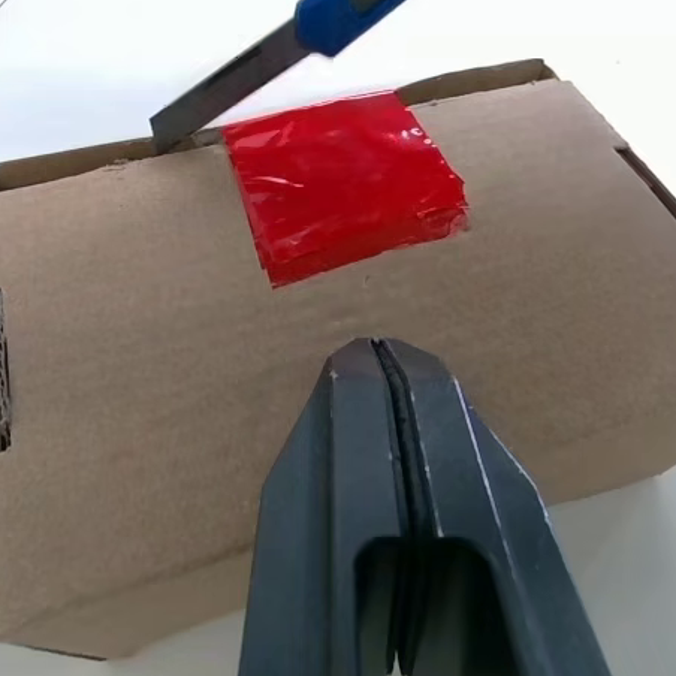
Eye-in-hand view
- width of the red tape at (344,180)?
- About 2 in.
